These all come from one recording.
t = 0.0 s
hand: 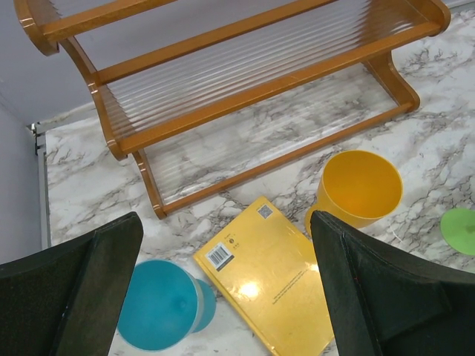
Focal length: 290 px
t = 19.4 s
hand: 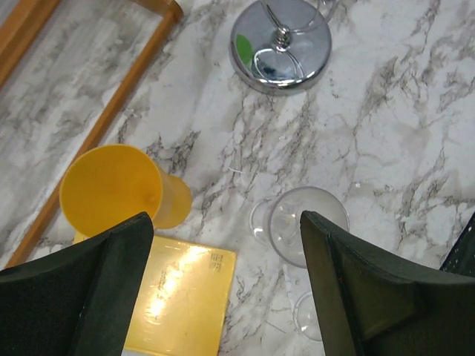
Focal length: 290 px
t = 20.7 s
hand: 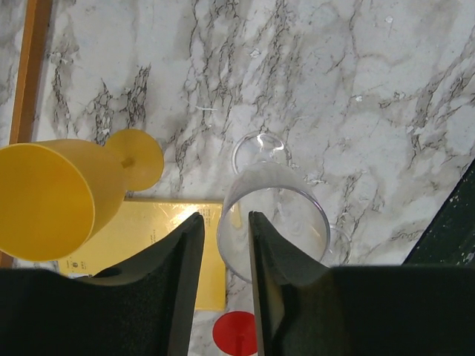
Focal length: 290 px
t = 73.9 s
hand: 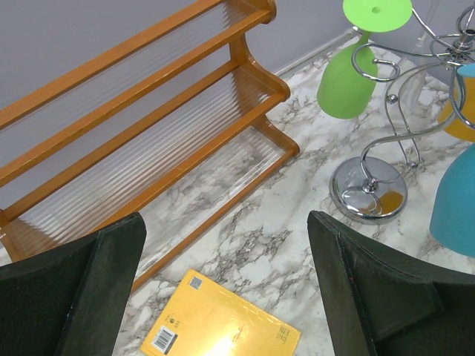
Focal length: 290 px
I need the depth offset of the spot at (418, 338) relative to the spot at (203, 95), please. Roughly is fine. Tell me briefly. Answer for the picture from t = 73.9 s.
Close to -56 centimetres.
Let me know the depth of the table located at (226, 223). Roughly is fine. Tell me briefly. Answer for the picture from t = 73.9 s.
Estimated at 57 centimetres.
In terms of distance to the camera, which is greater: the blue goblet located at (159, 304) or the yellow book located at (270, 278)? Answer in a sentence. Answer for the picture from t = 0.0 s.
The yellow book is further.
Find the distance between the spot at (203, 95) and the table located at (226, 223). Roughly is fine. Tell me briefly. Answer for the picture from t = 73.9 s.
Estimated: 27 centimetres.
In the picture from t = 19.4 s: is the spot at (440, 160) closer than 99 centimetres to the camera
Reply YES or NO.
YES.
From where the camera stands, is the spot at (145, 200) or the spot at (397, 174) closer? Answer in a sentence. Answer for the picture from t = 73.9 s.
The spot at (145, 200) sits closer.
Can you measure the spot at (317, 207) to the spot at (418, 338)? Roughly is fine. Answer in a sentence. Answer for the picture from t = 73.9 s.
I'd say 53 centimetres.
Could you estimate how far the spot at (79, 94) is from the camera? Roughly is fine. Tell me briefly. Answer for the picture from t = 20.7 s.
33 centimetres.
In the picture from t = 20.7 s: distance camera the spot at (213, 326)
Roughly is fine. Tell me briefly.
40 centimetres.
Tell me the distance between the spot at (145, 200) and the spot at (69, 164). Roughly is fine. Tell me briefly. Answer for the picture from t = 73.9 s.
approx 17 centimetres
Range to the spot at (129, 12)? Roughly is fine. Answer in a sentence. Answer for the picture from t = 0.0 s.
I'd estimate 26 centimetres.
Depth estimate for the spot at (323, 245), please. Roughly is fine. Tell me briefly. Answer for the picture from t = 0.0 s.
13 centimetres, roughly.
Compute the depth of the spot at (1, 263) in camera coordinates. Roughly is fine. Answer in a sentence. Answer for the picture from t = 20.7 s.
It's roughly 37 centimetres from the lens.
